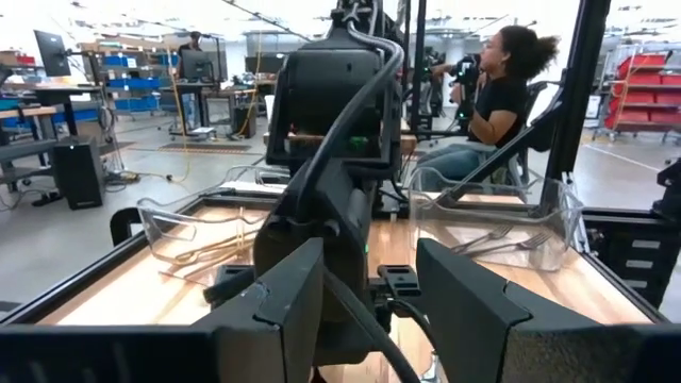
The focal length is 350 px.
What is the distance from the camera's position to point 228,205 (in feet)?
2.486

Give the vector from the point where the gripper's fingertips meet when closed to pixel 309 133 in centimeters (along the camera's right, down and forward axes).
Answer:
(-3.2, -5.9, 11.7)

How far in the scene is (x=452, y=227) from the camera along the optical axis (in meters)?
0.596

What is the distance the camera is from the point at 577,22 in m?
0.578

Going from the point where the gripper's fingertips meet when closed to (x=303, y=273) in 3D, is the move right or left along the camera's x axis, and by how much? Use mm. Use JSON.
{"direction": "left", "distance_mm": 19}

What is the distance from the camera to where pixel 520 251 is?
578 mm

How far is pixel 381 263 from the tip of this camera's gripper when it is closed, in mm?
448

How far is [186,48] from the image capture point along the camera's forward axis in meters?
4.749

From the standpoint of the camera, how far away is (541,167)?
72.6 cm

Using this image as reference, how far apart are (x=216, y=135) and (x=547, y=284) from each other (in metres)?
5.643

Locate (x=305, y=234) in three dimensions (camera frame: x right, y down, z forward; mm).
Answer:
(-18, 20, 169)

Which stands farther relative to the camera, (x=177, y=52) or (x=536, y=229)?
(x=177, y=52)

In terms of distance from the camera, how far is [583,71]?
0.588m

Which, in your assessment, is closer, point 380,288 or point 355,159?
point 355,159

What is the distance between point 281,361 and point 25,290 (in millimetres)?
2632

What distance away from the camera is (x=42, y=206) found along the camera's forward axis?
10.284ft

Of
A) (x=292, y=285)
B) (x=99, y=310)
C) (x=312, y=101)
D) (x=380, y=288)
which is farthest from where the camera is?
(x=99, y=310)

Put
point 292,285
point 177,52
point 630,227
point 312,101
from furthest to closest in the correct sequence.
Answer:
point 177,52 → point 630,227 → point 312,101 → point 292,285

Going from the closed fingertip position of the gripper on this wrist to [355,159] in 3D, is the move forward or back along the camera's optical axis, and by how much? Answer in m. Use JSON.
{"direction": "forward", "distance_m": 0.108}

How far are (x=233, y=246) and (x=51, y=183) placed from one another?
162.79 inches

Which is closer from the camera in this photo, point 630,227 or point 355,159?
point 355,159

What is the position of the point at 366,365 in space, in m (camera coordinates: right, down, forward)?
(0.024, 0.174, 0.348)

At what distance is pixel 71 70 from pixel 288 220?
4.853 m

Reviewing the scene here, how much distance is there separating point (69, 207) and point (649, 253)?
155.56 inches

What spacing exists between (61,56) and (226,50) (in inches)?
78.37

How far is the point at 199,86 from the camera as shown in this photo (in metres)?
4.927

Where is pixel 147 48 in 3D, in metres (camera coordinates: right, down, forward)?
(-2.667, -1.994, 4.663)
